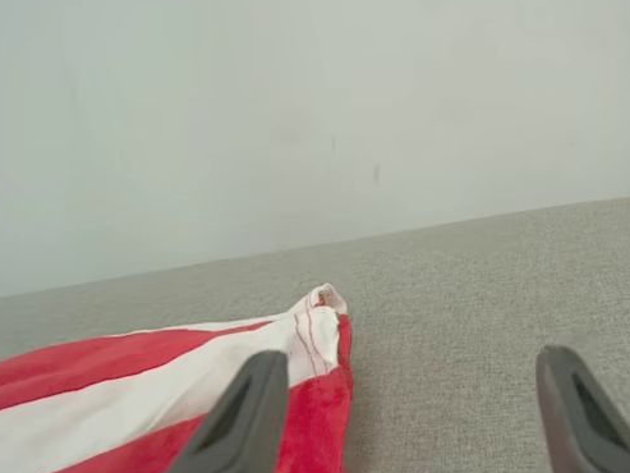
the spot at <17, 449> observed depth - 22.2 cm
the spot at <18, 14> distance from the spot at <78, 408> - 52.0 cm
direct distance the spot at <17, 449>–the spot at <267, 26> - 45.4 cm
farther from lens, the spot at <267, 26> or the spot at <482, 223> - the spot at <267, 26>
distance between the spot at <280, 26> and the spot at <242, 301> - 29.0 cm
